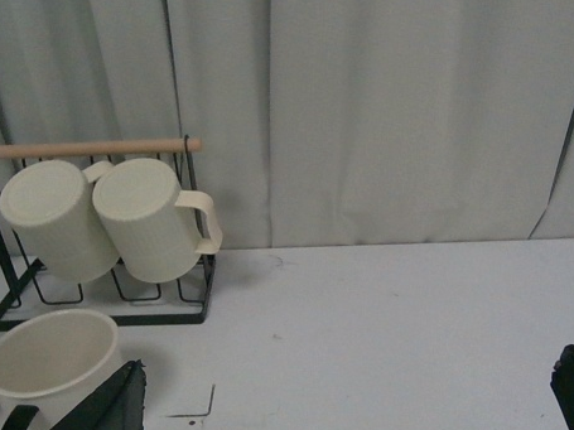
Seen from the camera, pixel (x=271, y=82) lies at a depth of 524 mm.
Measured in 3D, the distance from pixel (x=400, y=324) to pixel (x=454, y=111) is 237 mm.
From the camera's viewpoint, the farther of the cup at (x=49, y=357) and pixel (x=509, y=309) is pixel (x=509, y=309).
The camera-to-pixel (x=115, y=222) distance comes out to 427 mm.
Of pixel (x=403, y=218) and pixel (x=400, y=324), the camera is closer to pixel (x=400, y=324).
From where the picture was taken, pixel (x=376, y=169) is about 588 mm away.
